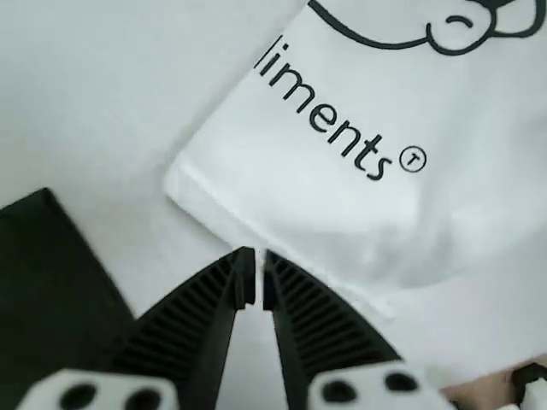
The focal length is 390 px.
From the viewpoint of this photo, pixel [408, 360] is 225 millimetres away.
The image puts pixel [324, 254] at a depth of 211 millimetres.
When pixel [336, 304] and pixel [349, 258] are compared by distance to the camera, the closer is pixel [336, 304].
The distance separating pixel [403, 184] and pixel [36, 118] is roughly 198 millimetres.
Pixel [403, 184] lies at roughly 197 millimetres from the camera.
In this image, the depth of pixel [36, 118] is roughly 209 millimetres.
